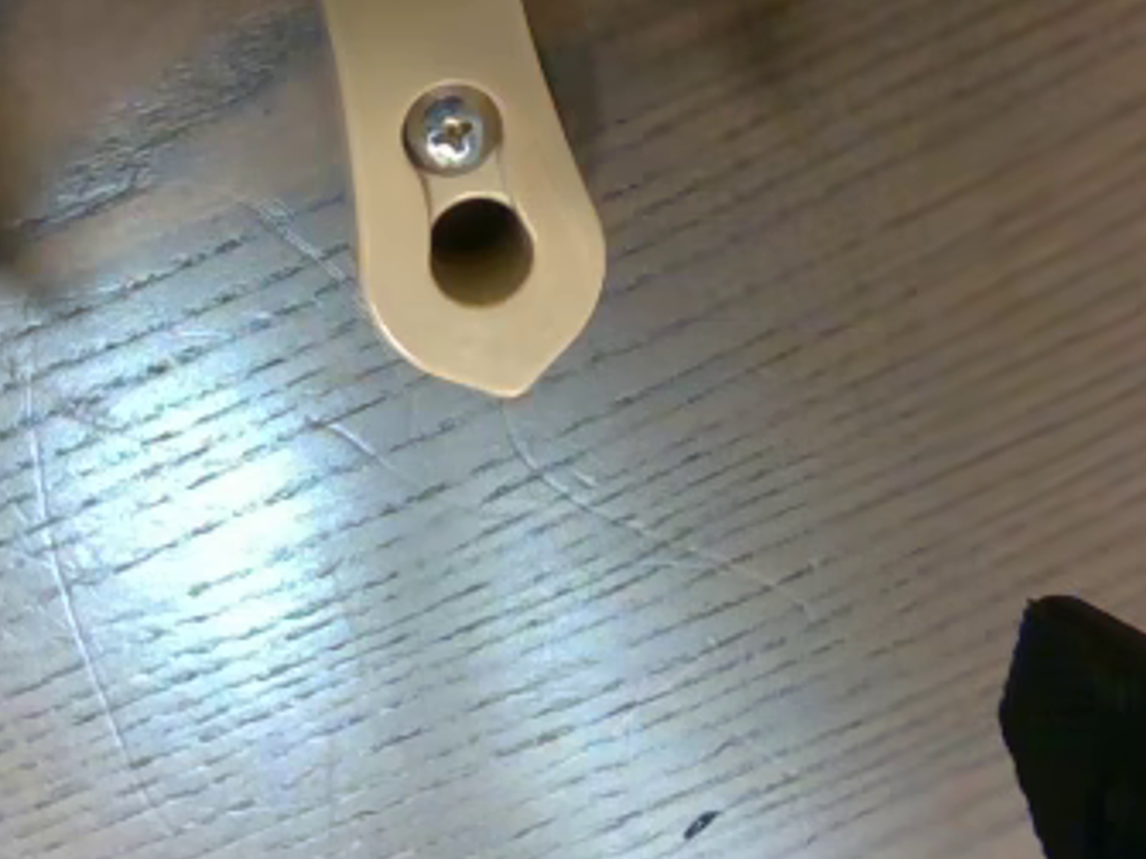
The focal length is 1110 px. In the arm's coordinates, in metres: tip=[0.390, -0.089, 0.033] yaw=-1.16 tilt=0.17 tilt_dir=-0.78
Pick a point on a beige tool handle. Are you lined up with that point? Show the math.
Beige tool handle: pixel (484, 254)
Spot straight below the gripper: (412, 440)
Offset right in the image ≈ 0.006 m
Offset up in the image ≈ 0.029 m
Image right, in the arm's axes = (cos(yaw), sin(yaw)) = (cos(-1.16), sin(-1.16)) = (0.399, -0.917)
Image up, in the arm's axes = (-sin(yaw), cos(yaw)) = (0.917, 0.399)
Move = offset right × image right + offset up × image up = 0.006 × (0.399, -0.917) + 0.029 × (0.917, 0.399) = (0.029, 0.006) m
Goal = tip + move = (0.390, -0.089) + (0.029, 0.006) = (0.419, -0.083) m
Length of the move = √(0.029² + 0.006²) = 0.030 m
Lined up (within 0.02 m)? 0.030 ≥ 0.02, so no
